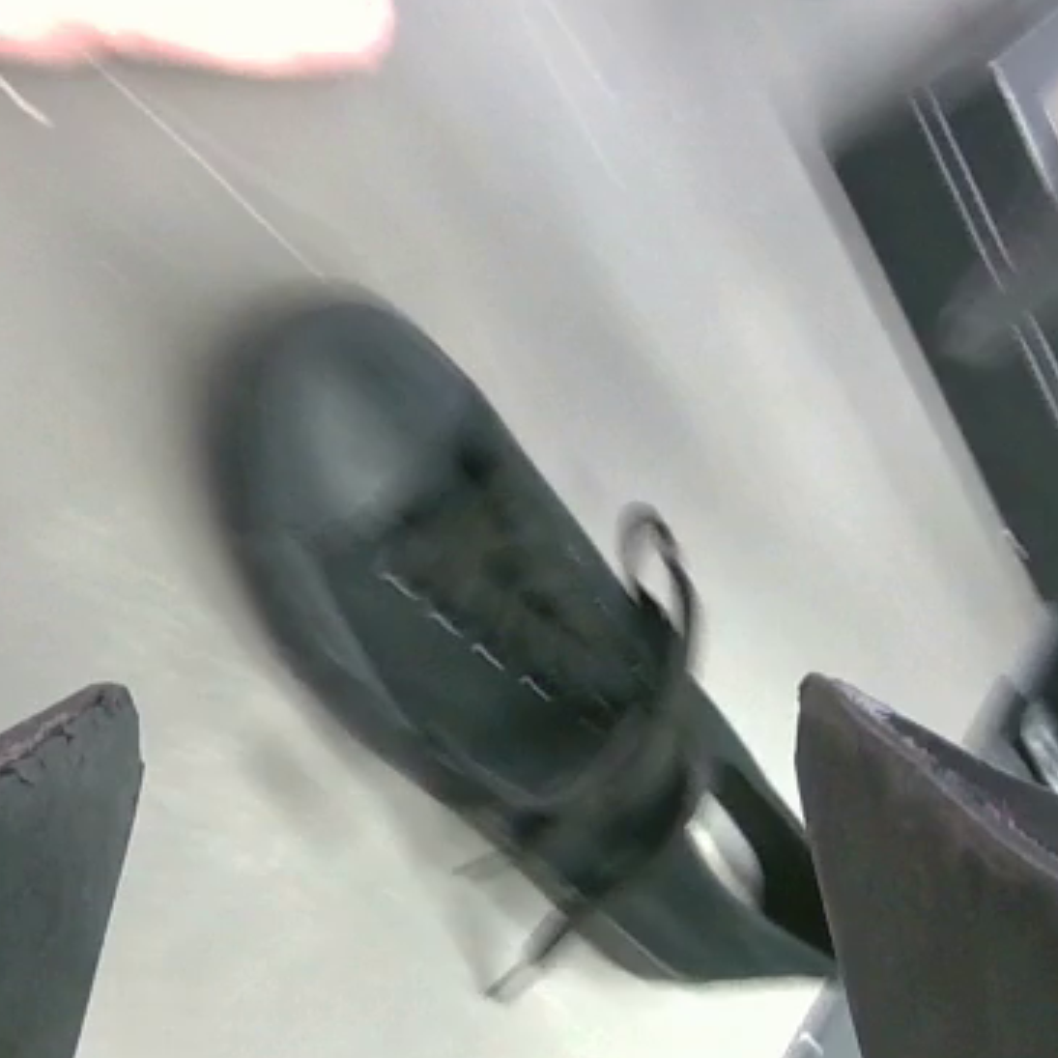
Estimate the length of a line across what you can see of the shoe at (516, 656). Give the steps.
True size ≈ 22.5 cm
Endpoints: (301, 308), (715, 979)
Size in the image = √((715 − 301)² + (979 − 308)²) = 788 px
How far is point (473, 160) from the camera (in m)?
0.372
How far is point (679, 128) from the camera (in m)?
0.435
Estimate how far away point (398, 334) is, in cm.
29.4
